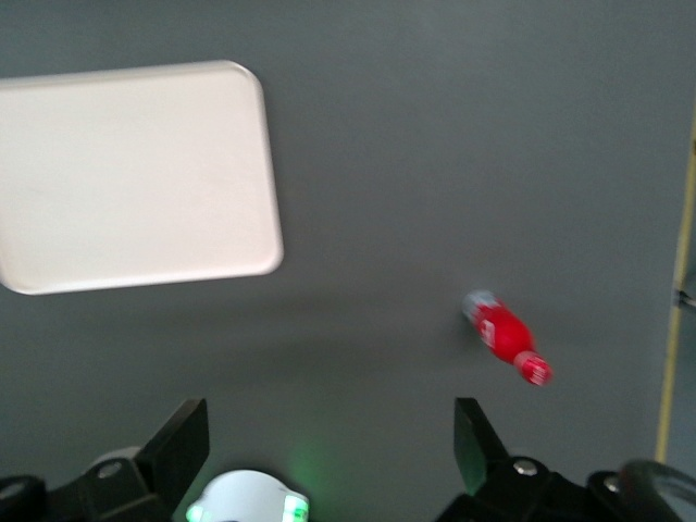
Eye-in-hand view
Which is closest to the camera between pixel (98, 195) and pixel (284, 439)? Answer: Pixel (98, 195)
I want to know how far pixel (385, 63) is from the camera. Roughly is fine. Write numbers in words. Answer: Fifty-one centimetres
depth of pixel (143, 87)
Roughly is fine. Write numbers in words. Answer: Fifty-one centimetres
